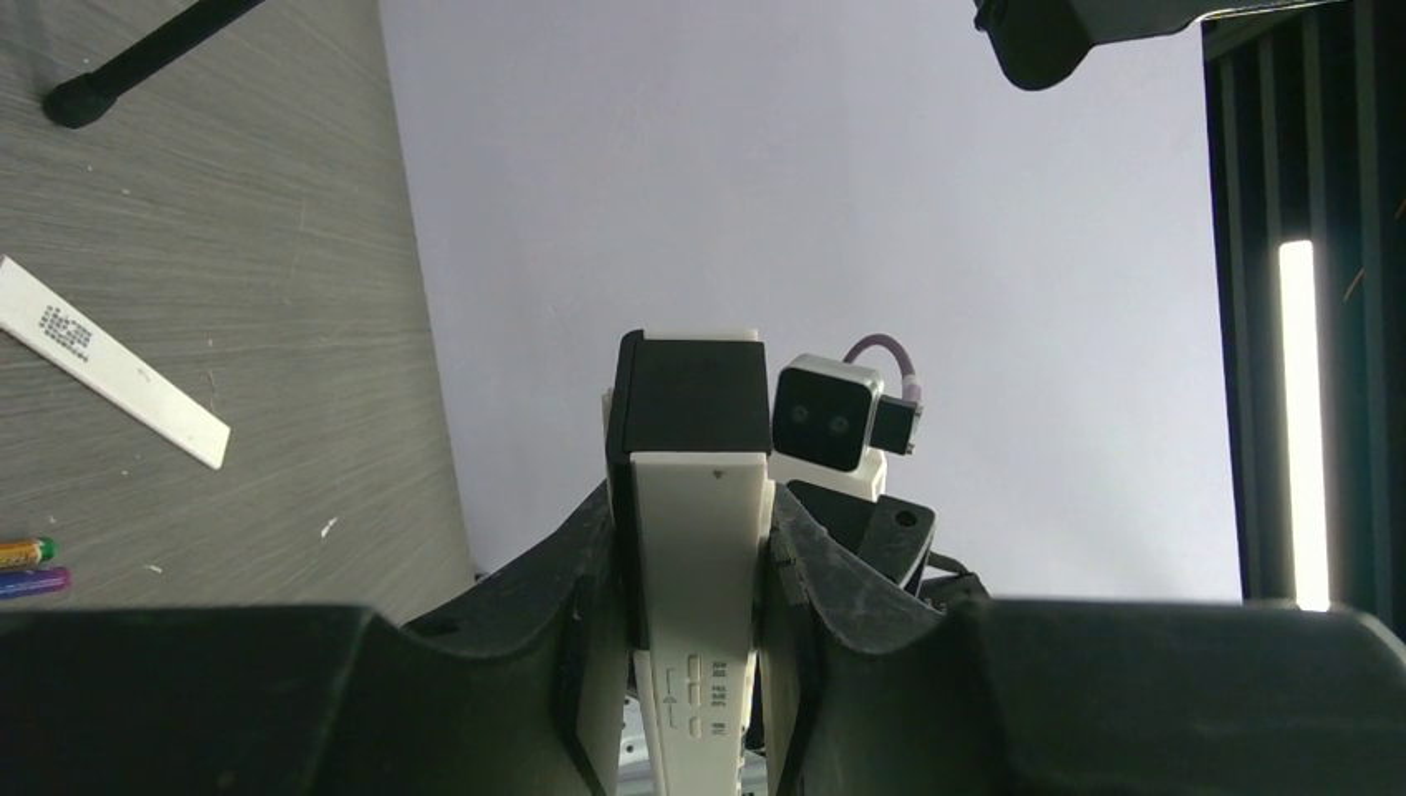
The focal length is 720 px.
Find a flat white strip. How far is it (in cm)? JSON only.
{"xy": [108, 362], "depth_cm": 34.5}
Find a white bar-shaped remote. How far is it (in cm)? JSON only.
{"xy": [702, 566], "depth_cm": 11.1}
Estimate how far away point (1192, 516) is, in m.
0.89
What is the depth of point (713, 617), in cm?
12.1
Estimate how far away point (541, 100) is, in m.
0.80
